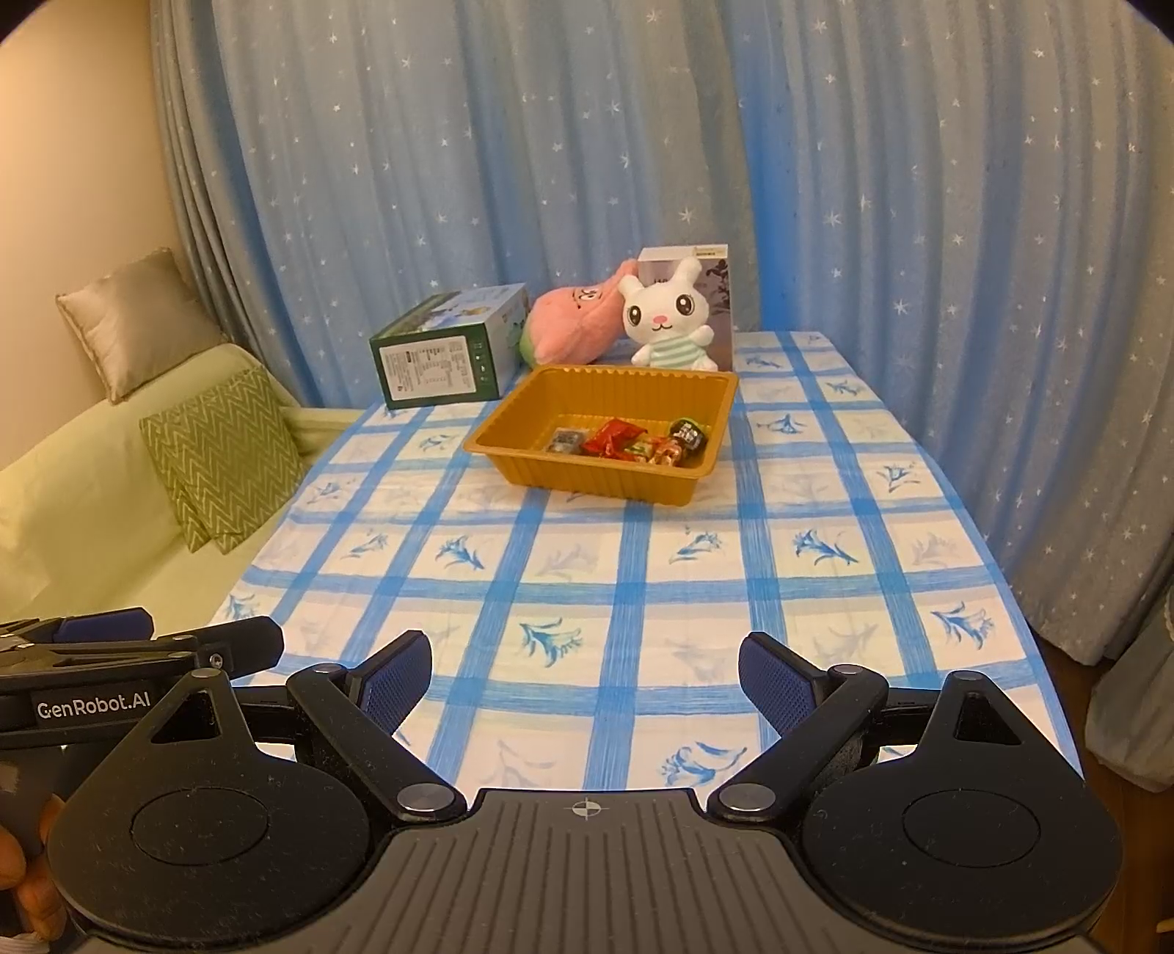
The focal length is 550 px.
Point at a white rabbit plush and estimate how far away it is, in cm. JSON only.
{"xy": [666, 316], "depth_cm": 71.3}
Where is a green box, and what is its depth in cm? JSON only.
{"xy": [454, 349], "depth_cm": 79.7}
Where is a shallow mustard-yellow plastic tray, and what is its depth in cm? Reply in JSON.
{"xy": [560, 395], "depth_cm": 73.6}
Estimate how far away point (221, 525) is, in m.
1.18
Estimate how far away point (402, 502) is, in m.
0.64
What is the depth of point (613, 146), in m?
0.88
